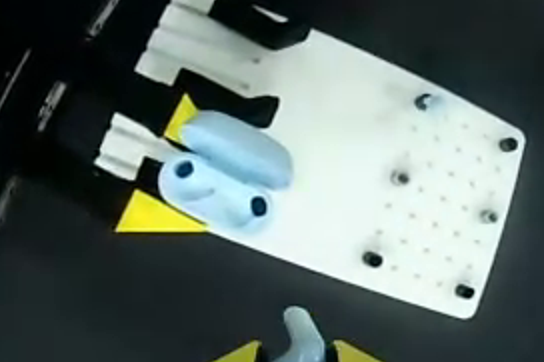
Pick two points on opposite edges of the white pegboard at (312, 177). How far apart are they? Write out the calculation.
Real size ≈ 15.9 cm
Endpoints: (282, 259), (359, 51)
Size in pixels = √((359 − 282)² + (259 − 51)²) = 222 px
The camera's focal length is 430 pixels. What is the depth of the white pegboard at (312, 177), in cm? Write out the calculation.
Depth = focal length × real size ÷ size in pixels = 430 × 15.9 ÷ 222 = 30.8 cm
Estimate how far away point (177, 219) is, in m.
0.176
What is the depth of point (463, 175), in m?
0.309
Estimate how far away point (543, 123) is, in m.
0.334
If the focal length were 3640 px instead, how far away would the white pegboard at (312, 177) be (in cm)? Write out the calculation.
Depth = focal length × real size ÷ size in pixels = 3640 × 15.9 ÷ 222 = 260.7 cm
